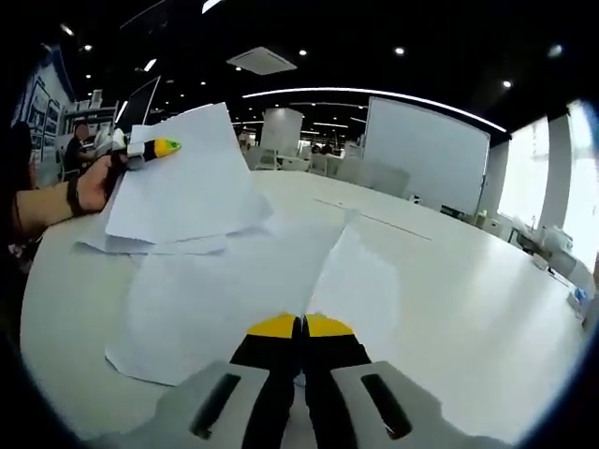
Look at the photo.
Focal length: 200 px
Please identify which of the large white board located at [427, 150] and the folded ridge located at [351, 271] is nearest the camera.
Looks like the folded ridge.
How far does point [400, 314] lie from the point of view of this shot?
13.9 cm or so.
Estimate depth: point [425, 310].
It's roughly 14.4 cm from the lens.
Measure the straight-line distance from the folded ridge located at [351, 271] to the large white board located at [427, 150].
My estimate is 122.0 cm.
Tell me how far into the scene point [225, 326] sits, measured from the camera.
10.7 cm or so.
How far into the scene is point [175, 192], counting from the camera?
Close to 23.8 cm.
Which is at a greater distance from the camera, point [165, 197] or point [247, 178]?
It would be point [247, 178].
